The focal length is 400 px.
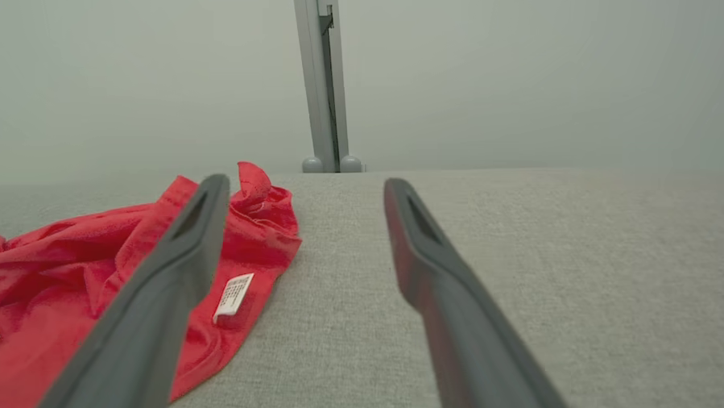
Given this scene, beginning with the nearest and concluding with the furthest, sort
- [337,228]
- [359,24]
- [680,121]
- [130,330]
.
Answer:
[130,330] < [337,228] < [359,24] < [680,121]

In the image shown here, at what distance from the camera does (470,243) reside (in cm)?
30.5

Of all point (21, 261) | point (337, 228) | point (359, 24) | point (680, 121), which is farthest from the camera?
point (680, 121)

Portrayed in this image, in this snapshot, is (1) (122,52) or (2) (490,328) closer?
(2) (490,328)

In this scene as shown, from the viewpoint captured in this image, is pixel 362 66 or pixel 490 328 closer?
pixel 490 328

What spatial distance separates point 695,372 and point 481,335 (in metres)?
0.21

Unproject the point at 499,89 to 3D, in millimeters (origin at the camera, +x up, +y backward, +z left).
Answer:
(181, -629, -213)

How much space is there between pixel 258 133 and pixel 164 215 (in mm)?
491

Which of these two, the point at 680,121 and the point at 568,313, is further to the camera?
the point at 680,121

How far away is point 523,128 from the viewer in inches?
26.12

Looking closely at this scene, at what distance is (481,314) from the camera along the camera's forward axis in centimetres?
7.4

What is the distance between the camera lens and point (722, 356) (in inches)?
8.76

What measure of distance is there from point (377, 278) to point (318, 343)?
2.45 inches

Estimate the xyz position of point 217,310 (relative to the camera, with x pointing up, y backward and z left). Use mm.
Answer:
(-60, -220, 82)

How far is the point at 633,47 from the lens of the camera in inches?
23.04

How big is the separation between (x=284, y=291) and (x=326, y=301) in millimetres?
30

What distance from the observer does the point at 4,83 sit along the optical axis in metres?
0.66

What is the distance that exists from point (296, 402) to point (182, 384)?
0.06 meters

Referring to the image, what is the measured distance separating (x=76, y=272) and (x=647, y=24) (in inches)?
28.92

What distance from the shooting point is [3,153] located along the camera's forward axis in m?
0.75

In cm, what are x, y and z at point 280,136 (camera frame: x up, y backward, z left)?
(12.2, -69.1, 14.8)

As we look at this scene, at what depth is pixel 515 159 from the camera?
0.69 metres

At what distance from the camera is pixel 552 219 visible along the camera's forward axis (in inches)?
12.97
